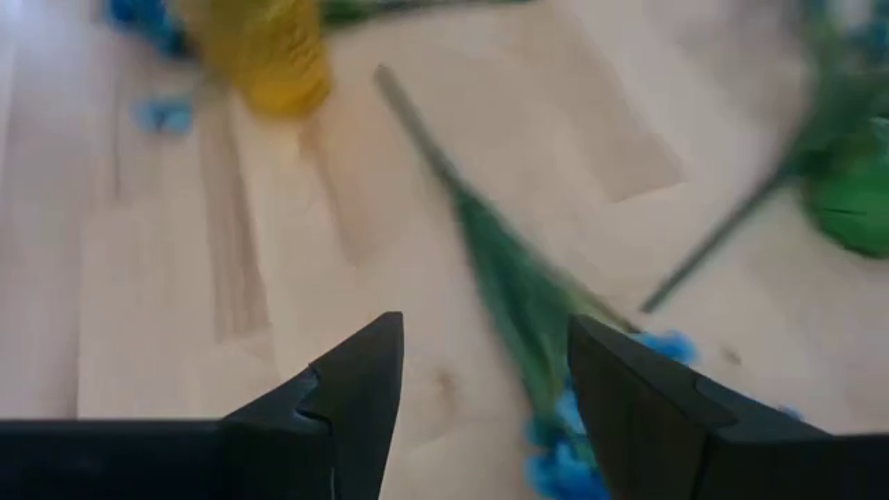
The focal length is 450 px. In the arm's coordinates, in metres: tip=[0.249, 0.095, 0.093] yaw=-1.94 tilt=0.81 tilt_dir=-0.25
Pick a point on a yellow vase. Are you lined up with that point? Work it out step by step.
Yellow vase: at (257, 35)
Going straight down, the gripper lands at: (498, 392)
Gap right in the picture ≈ -0.109 m
Gap up in the picture ≈ 0.160 m
Picture right, in the arm's axes = (cos(yaw), sin(yaw)) = (cos(-1.94), sin(-1.94)) = (-0.361, -0.933)
Picture up, in the arm's axes = (-sin(yaw), cos(yaw)) = (0.933, -0.361)
Move = gap right * picture right + gap up * picture up = -0.109 * (-0.361, -0.933) + 0.160 * (0.933, -0.361) = (0.189, 0.044) m
New position = tip + move = (0.249, 0.095) + (0.189, 0.044) = (0.438, 0.139) m
Length of the move = sqrt(0.189^2 + 0.044^2) = 0.194 m
Lined up (within 0.02 m)? 0.194 >= 0.02, so no
